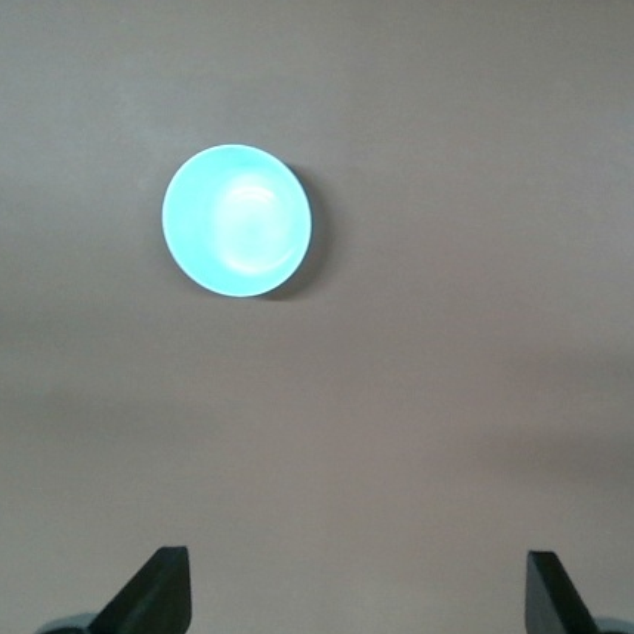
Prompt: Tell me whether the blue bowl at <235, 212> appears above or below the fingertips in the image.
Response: above

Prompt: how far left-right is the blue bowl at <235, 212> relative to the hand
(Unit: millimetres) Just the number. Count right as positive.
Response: -128

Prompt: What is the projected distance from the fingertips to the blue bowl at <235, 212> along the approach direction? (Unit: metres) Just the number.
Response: 0.346

